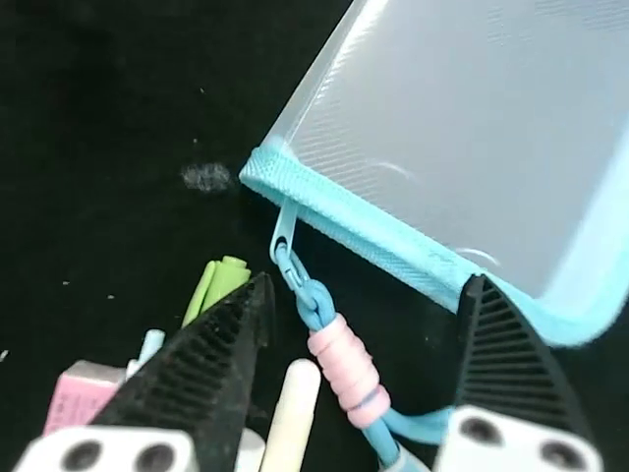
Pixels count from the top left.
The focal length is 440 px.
**Give an estimate of the distance between the point at column 50, row 256 and the point at column 132, row 83. [mm]**
63 millimetres

**which is deeper the point at column 532, row 401 or the point at column 350, row 268**
The point at column 350, row 268, I'd say.

**Work out how far the point at column 314, row 145 is from the camera's viewpoint. [mm]**
It's roughly 157 millimetres from the lens.

**Give me the depth of the point at column 512, row 59. [mm]**
The depth is 171 millimetres.

**how far away is the point at column 50, row 256 from the camera in this shot
[mm]**
About 143 millimetres from the camera.

**Compute the depth of the point at column 570, row 77 in camera coordinates. [mm]**
Approximately 173 millimetres.

